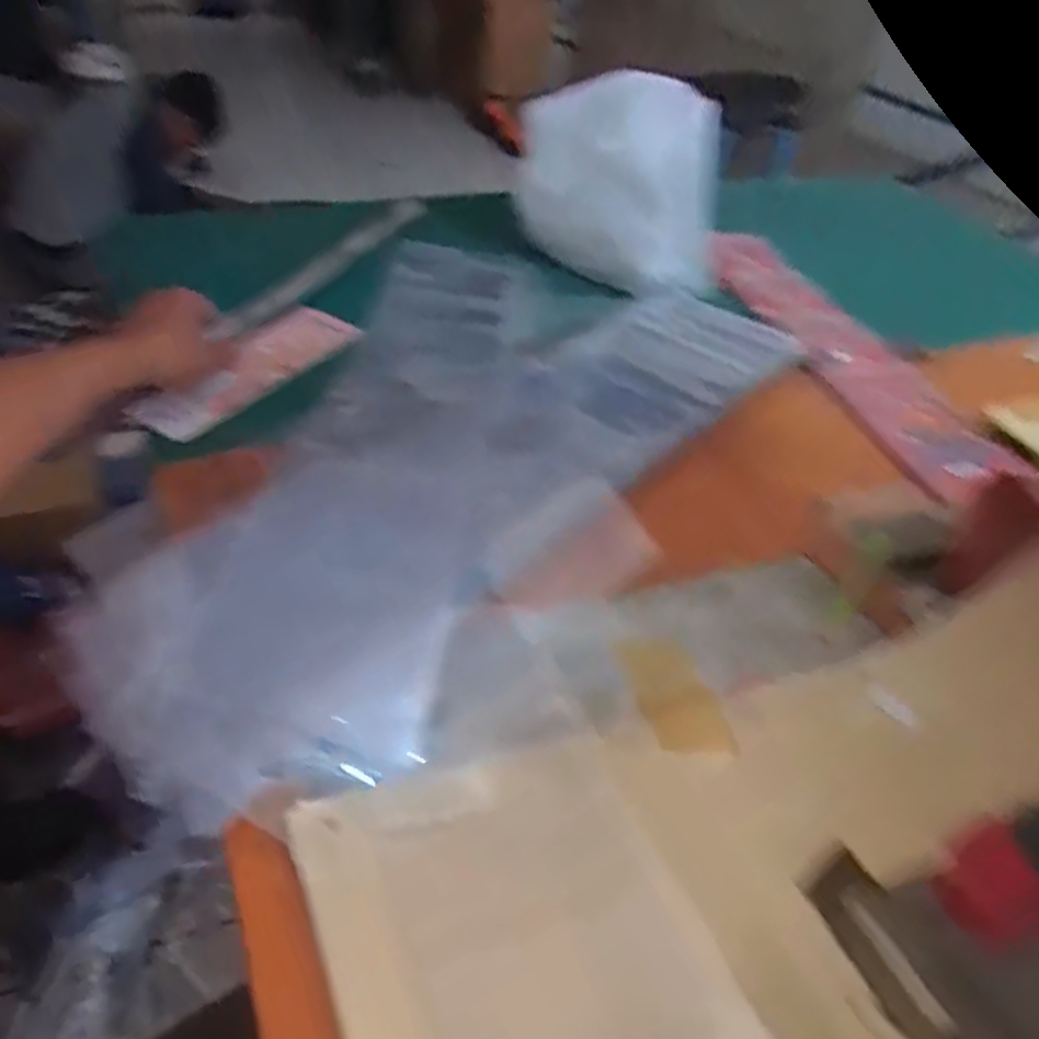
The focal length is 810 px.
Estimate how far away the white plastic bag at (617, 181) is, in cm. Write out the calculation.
Opposite edges: (623, 69), (623, 292)
Actual size ≈ 26.9 cm
Apparent size = 292 - 69 = 223 px
Distance = focal length × actual size / apparent size = 810 × 26.9 / 223 = 97.7 cm
